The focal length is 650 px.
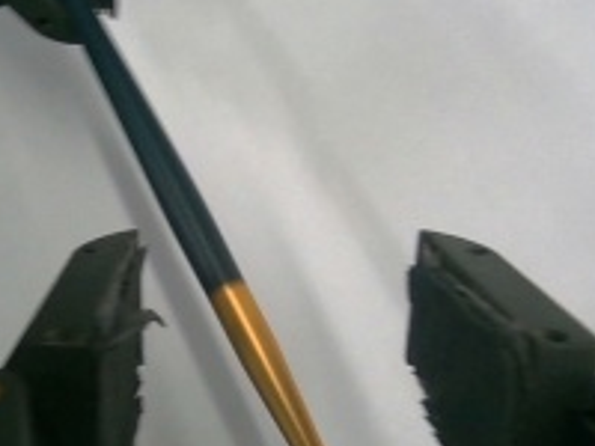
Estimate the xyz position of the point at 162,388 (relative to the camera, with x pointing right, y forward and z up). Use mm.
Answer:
(-39, 179, -47)

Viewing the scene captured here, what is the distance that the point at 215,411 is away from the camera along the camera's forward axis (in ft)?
0.579

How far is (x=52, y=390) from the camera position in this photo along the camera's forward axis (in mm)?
68

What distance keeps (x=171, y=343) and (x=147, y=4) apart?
0.355ft

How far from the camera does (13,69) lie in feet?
0.678

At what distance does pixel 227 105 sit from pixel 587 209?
103 millimetres

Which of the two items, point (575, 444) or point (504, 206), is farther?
point (504, 206)

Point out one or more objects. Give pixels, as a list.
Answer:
- pen [185,218]

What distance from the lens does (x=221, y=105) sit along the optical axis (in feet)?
0.644

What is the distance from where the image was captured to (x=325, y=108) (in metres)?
0.193

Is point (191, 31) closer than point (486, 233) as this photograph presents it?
No

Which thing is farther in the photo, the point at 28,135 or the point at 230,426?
the point at 28,135

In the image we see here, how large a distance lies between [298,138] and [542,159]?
0.066 m

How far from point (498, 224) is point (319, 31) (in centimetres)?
7.6

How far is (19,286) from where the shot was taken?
0.190 metres

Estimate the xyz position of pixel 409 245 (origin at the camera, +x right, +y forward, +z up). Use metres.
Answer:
(0.030, 0.182, -0.006)

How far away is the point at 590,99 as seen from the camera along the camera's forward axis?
185 mm

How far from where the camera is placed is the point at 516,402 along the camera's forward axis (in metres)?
0.076
